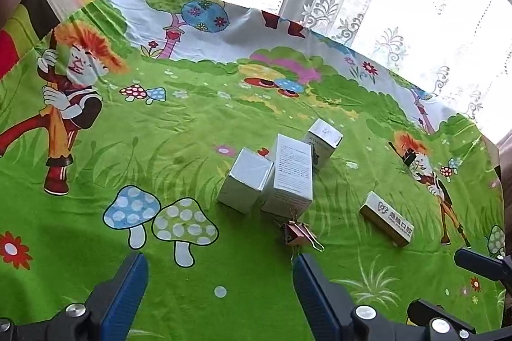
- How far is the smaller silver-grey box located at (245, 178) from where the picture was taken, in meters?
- 0.243 m
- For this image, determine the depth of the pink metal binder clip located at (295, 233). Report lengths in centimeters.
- 23.7 cm
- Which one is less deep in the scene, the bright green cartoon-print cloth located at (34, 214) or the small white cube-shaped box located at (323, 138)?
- The bright green cartoon-print cloth
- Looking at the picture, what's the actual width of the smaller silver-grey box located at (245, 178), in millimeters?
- 34 mm
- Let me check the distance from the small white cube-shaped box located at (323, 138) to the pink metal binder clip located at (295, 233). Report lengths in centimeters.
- 13.3 cm
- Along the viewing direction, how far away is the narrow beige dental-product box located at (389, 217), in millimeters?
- 292 mm
